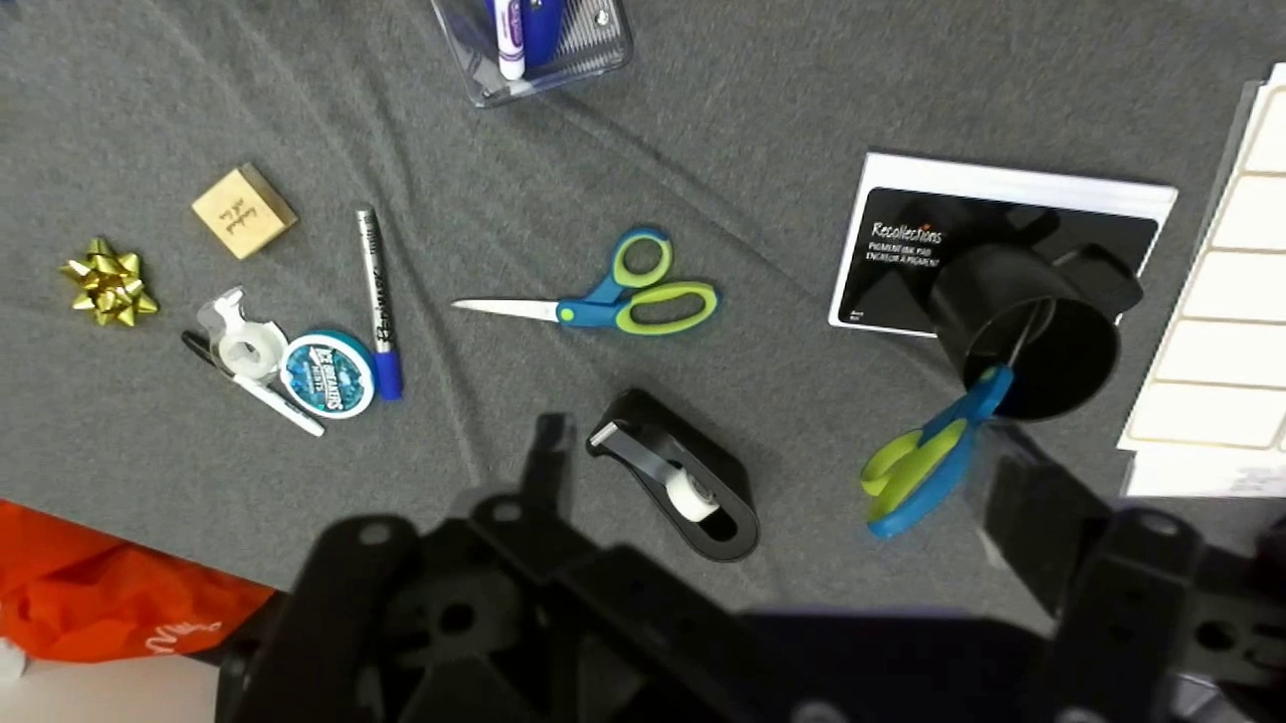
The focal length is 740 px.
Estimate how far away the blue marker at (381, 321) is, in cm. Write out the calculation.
True size ~ 15.9 cm
Edge pixels: (368, 208), (391, 400)
Apparent size = sqrt((391 - 368)**2 + (400 - 208)**2) = 193 px
Depth = focal length * true size / apparent size = 740 * 15.9 / 193 = 61.0 cm
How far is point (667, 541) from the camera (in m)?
0.675
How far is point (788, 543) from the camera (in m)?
0.661
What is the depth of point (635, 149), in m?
0.502
